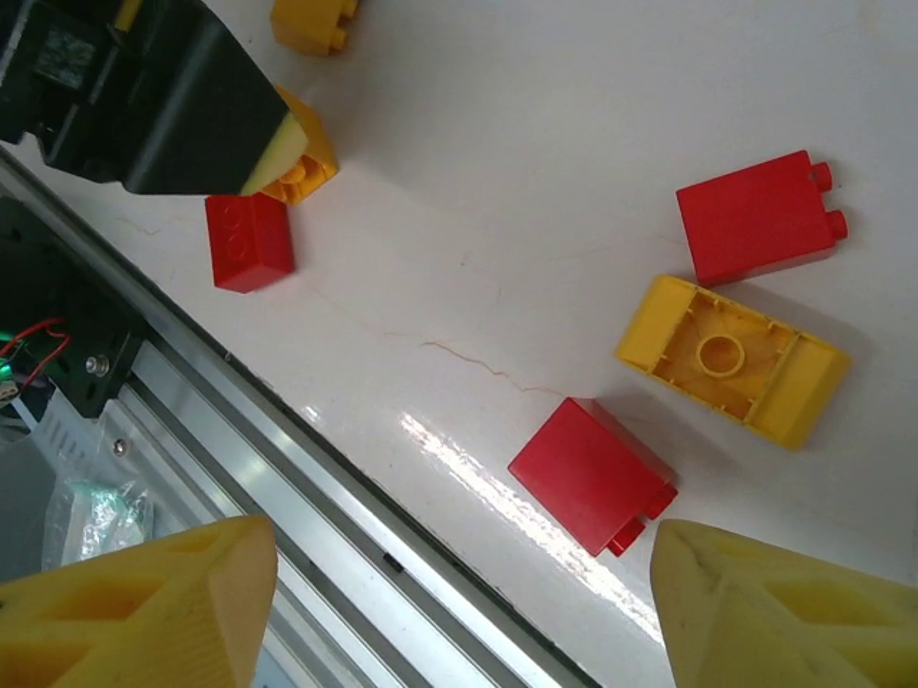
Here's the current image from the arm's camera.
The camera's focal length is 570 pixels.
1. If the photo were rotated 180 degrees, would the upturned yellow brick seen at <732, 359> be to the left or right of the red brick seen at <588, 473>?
left
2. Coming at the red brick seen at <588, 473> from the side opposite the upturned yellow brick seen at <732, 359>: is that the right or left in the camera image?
left
